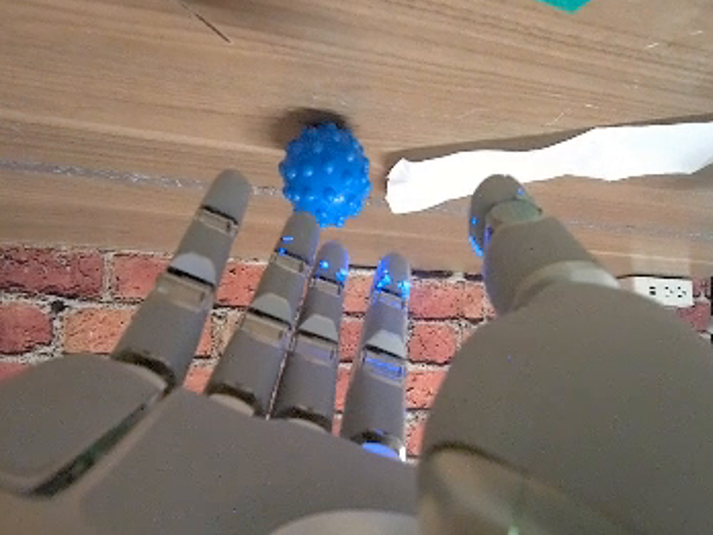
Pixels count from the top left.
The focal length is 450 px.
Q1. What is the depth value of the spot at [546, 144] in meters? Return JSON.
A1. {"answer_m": 0.341}

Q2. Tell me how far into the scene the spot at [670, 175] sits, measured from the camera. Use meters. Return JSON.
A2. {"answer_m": 0.398}

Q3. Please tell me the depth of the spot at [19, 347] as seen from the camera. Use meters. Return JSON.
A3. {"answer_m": 0.549}

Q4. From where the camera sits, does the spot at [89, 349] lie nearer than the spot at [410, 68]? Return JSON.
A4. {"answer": false}

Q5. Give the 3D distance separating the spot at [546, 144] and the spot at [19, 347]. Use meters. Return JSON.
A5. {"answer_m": 0.618}

